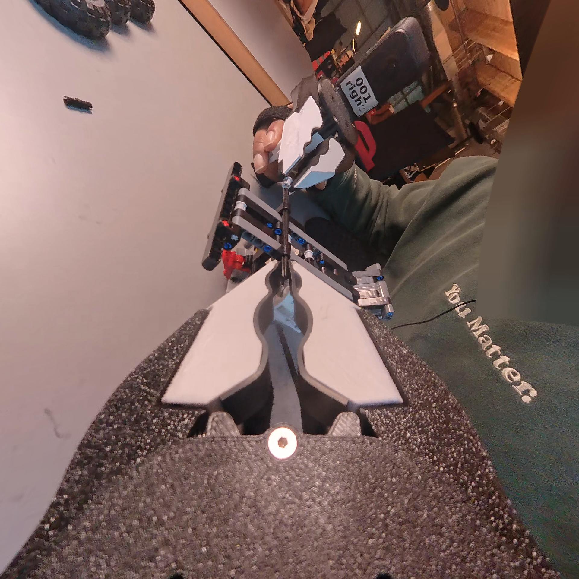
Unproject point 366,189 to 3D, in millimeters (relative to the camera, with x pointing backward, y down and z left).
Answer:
(-417, -171, -133)

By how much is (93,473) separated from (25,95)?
0.228 m

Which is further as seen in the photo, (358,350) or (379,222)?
(379,222)

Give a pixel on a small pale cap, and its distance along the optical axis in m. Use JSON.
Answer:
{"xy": [287, 182], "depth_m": 0.196}

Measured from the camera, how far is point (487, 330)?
24.4cm

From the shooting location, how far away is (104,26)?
0.210 m

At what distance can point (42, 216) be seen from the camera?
132 millimetres

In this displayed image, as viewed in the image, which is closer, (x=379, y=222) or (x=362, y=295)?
(x=362, y=295)

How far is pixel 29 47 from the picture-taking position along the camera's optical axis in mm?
169

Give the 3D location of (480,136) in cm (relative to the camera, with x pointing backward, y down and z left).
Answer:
(-489.6, -308.4, -384.4)

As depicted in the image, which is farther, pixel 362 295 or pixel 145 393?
pixel 362 295

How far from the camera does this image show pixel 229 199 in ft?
0.515

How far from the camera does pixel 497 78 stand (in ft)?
15.038

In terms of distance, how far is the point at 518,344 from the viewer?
22.1cm

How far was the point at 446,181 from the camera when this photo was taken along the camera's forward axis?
1.121ft

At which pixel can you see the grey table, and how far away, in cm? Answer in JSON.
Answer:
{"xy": [109, 219], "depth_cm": 15.8}

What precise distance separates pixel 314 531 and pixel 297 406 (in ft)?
0.573

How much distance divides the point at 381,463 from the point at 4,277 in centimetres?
16.6

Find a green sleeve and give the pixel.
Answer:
(404, 223)

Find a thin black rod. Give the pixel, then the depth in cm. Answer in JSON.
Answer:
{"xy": [286, 232], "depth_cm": 16.5}

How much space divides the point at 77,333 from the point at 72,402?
3.2 centimetres
